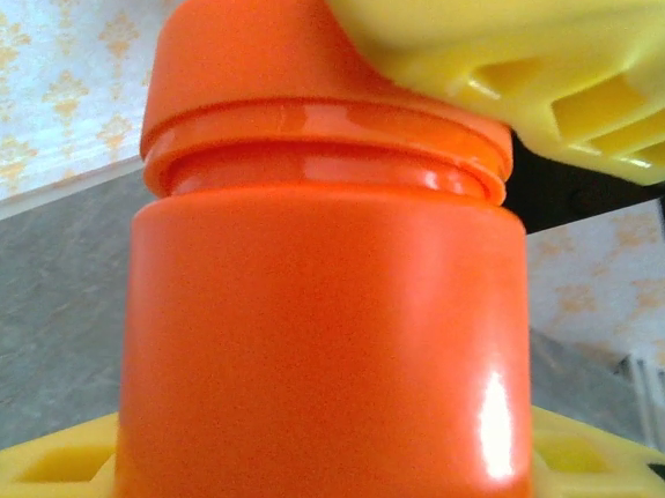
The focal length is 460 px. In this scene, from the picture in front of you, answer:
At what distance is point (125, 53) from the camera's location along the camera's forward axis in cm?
54.4

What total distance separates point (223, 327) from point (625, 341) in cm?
75.3

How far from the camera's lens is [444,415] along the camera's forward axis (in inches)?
1.97

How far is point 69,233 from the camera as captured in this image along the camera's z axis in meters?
0.47

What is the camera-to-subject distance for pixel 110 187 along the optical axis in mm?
556

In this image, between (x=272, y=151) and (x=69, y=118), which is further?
(x=69, y=118)

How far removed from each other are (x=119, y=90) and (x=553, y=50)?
0.63 meters

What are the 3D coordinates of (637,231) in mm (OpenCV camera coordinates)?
(390, -22, 588)

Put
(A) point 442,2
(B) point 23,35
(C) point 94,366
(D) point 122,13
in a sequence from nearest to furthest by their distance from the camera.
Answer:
(A) point 442,2 < (C) point 94,366 < (B) point 23,35 < (D) point 122,13

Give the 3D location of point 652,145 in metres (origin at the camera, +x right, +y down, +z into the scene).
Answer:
(0.043, -0.014, 0.061)

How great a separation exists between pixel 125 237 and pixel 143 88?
0.23 m

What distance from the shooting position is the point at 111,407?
0.34 m

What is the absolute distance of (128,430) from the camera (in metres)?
0.06

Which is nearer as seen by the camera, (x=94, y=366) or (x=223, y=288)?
(x=223, y=288)

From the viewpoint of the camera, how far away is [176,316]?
5.2 centimetres

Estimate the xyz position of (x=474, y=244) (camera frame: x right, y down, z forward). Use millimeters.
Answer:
(16, -1, 53)

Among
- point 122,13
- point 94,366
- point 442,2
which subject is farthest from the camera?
point 122,13

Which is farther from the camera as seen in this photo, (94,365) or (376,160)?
(94,365)

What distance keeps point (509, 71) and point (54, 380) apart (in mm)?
398

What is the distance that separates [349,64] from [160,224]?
29 mm

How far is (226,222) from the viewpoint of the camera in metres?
0.05

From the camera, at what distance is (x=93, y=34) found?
491 millimetres

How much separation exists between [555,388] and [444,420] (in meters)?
0.57
